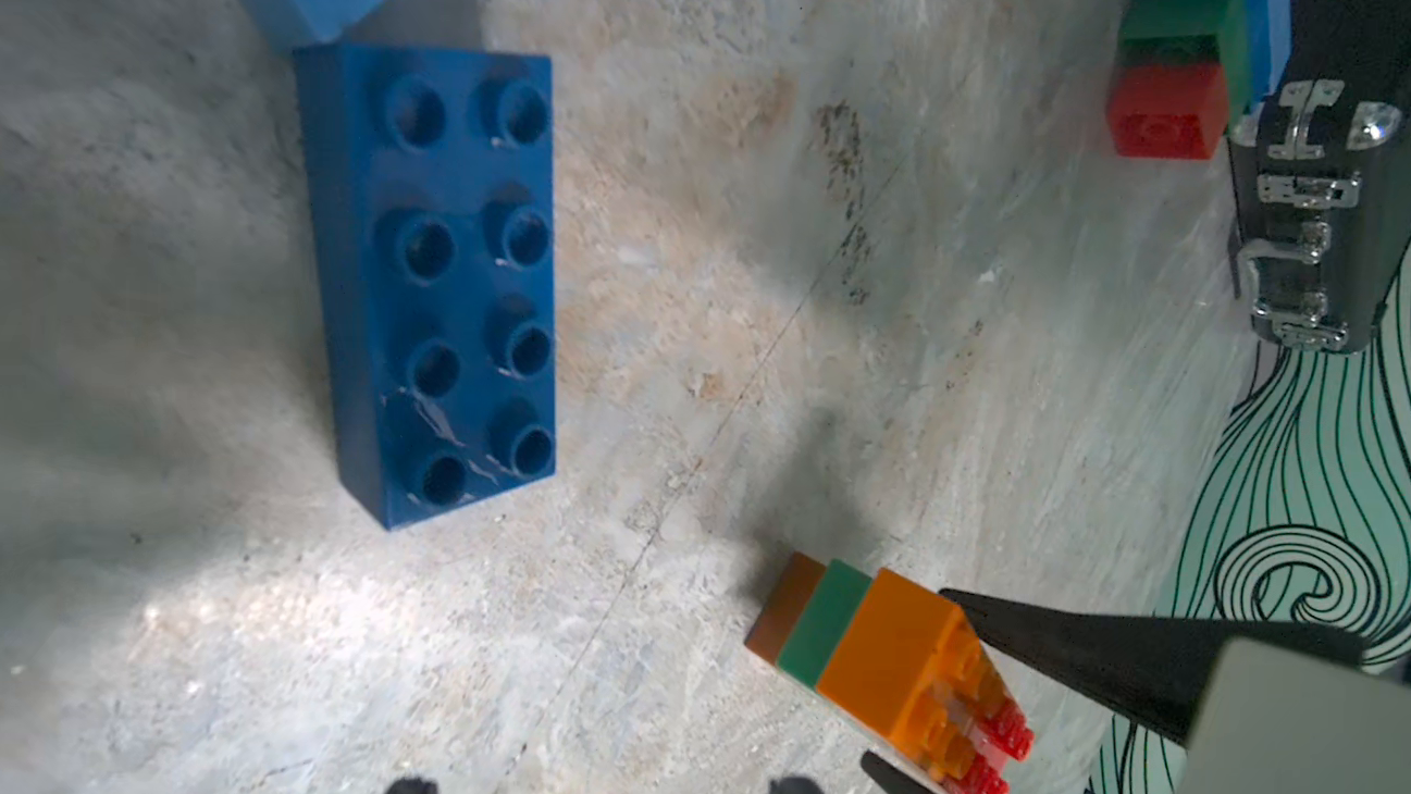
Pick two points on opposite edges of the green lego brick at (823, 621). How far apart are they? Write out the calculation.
Real size ≈ 3.0 cm
Opposite edges: (793, 676), (853, 569)
Size in pixels = √((853 − 793)² + (676 − 569)²) = 123 px
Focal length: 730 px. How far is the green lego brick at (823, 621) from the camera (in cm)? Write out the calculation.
Distance = focal length × real size / size in pixels = 730 × 3.0 / 123 = 17.8 cm
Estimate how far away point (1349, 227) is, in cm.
41.5
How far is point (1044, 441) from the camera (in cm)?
34.3
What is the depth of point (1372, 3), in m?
0.36
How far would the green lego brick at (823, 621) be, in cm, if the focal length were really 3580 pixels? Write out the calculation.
Distance = focal length × real size / size in pixels = 3580 × 3.0 / 123 = 87.3 cm
